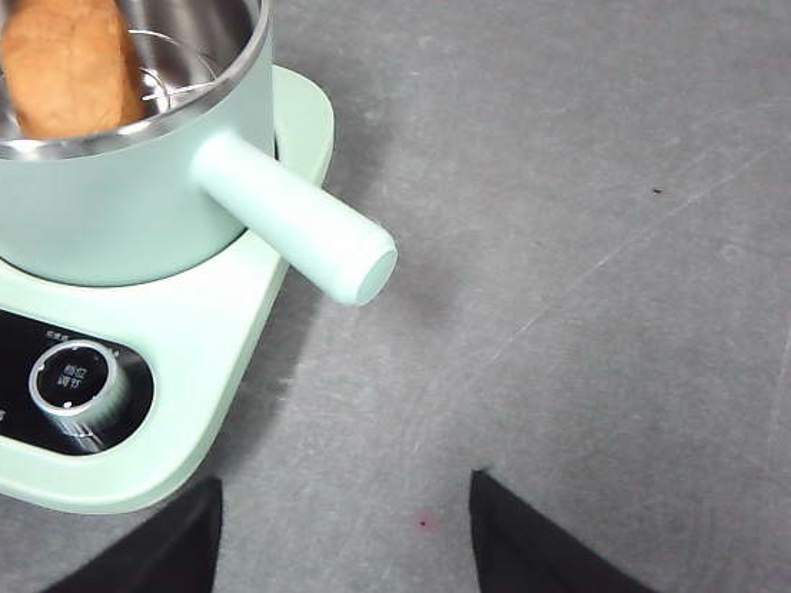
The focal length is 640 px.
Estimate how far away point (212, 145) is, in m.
0.247
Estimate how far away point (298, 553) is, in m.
0.295
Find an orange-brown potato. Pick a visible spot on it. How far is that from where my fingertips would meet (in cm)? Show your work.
Where the fingertips would meet: pixel (349, 495), depth: about 12.3 cm
Orange-brown potato: pixel (69, 63), depth: about 24.5 cm
Ahead = object depth - fingertip depth = 24.5 - 12.3 = 12.2 cm
Right of the fingertips: about -10.5 cm
Down from the fingertips: about -13.4 cm
Distance = sqrt(ahead^2 + right^2 + down^2) = sqrt(12.2^2 + (-10.5)^2 + (-13.4)^2) = 20.9 cm
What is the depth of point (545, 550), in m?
0.090
